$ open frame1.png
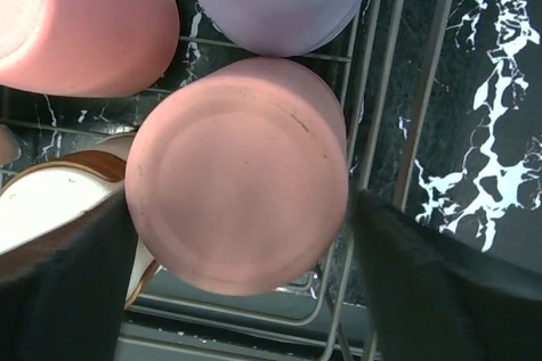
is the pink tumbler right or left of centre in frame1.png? left
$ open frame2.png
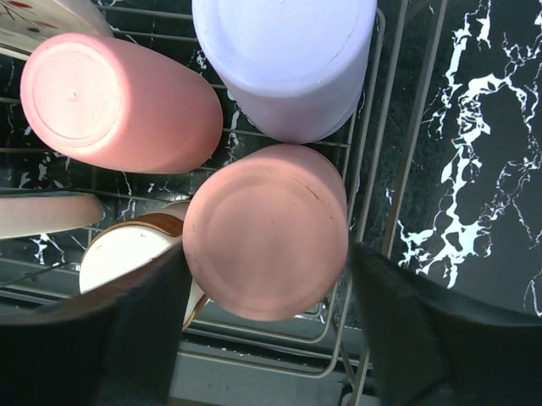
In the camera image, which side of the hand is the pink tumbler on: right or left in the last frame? left
